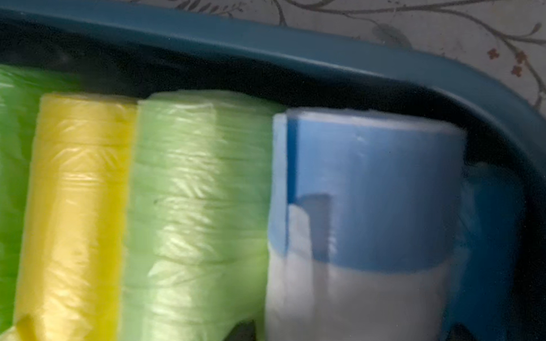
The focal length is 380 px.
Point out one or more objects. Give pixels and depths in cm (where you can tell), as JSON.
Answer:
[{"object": "white-blue roll", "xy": [355, 236]}, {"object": "pale green roll", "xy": [191, 209], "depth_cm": 10.2}, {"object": "box", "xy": [239, 38], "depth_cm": 10.4}]

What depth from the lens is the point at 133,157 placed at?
0.381 ft

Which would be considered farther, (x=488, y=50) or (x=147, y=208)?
(x=488, y=50)

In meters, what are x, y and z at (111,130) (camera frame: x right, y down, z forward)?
(-0.047, -0.012, 0.126)

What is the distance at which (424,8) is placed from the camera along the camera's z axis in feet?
0.468

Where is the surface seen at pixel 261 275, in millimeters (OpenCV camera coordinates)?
(-2, 24, 100)

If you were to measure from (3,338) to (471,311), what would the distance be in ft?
0.435

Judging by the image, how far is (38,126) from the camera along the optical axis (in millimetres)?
137

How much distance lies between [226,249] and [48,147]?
71 millimetres

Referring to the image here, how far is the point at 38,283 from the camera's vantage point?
134mm

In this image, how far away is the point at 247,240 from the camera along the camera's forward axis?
9.8 centimetres

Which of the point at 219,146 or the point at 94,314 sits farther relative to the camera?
the point at 94,314

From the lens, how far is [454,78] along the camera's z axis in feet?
0.253

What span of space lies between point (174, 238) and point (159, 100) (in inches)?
1.30

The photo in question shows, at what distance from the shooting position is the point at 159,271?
0.351 feet

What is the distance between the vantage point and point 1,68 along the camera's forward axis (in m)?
0.151

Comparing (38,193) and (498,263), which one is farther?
(38,193)
